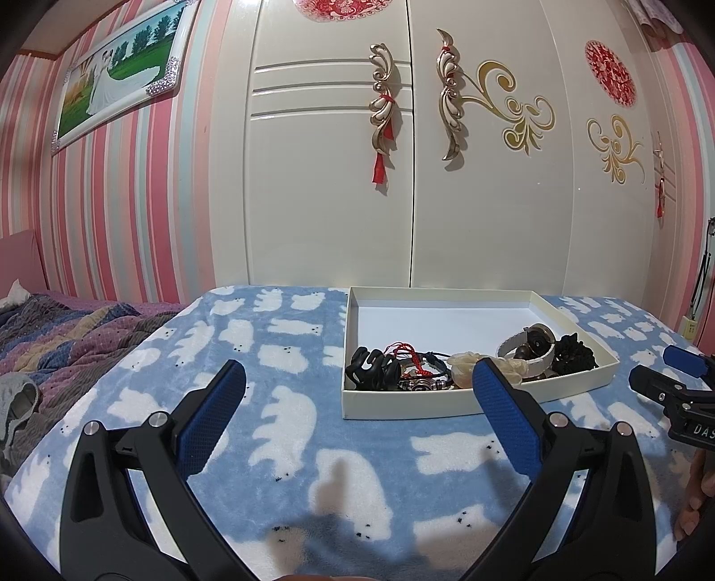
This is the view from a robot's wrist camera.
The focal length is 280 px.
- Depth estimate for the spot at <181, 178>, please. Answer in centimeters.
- 99.9 cm
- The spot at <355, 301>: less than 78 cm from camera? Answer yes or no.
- Yes
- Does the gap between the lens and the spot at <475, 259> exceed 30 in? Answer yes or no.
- No
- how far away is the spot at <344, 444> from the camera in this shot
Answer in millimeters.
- 188 mm
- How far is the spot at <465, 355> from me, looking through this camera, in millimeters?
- 215 mm
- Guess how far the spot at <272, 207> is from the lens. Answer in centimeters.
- 48.3 cm
